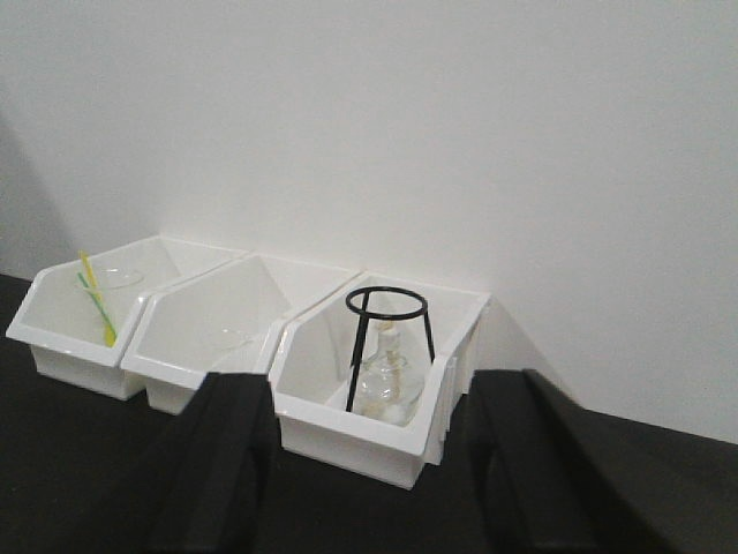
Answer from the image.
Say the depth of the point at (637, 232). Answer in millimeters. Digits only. 572
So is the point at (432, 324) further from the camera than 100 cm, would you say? no
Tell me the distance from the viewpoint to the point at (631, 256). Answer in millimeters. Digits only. 580
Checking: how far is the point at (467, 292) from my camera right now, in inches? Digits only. 25.4
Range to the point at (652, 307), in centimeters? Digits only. 58.4
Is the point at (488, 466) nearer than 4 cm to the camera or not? no
